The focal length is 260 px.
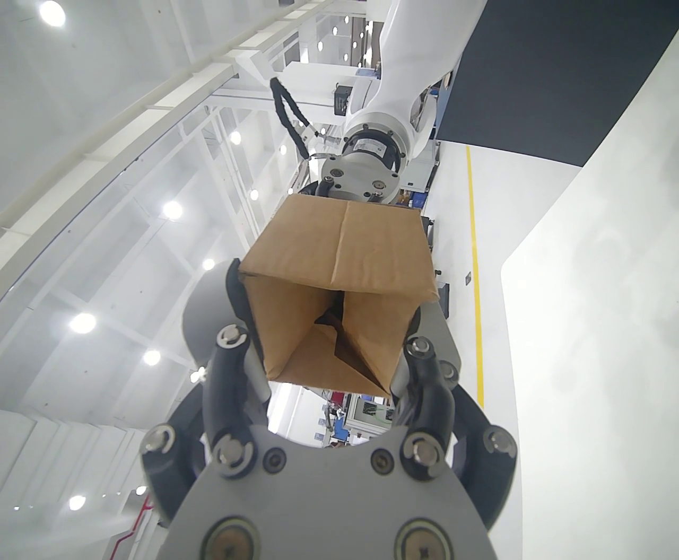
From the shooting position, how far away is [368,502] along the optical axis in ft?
0.181

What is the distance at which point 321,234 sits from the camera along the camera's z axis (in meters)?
0.126

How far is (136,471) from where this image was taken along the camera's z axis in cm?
412.3

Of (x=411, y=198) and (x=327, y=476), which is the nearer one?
(x=327, y=476)

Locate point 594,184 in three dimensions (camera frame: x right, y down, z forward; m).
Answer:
(0.411, -0.155, 0.365)

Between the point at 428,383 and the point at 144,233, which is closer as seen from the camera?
the point at 428,383

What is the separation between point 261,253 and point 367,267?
4.8cm

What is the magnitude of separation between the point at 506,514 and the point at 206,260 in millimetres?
5744

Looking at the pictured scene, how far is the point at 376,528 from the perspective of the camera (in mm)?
51

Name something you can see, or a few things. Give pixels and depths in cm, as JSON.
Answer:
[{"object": "carton", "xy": [339, 249], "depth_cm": 11.8}]

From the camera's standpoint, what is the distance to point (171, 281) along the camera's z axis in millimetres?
4872

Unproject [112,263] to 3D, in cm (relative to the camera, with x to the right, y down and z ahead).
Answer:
(-337.1, -31.2, 375.2)

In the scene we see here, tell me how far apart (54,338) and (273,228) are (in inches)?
182.15

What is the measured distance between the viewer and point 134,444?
3998 mm

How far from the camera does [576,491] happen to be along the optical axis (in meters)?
0.285

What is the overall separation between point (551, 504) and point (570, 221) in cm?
43.2

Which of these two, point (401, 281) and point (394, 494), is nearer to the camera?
point (394, 494)

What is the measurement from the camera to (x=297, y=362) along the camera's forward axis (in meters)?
0.163
